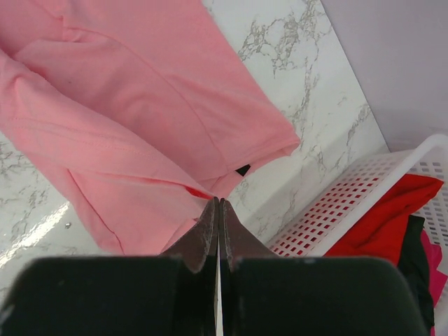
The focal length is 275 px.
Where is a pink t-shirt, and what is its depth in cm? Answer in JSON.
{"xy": [125, 119], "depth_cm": 27.4}
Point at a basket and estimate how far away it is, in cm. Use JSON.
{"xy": [329, 210], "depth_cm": 32.3}
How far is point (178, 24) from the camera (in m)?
0.280
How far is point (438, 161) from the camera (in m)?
0.328
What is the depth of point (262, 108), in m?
0.323
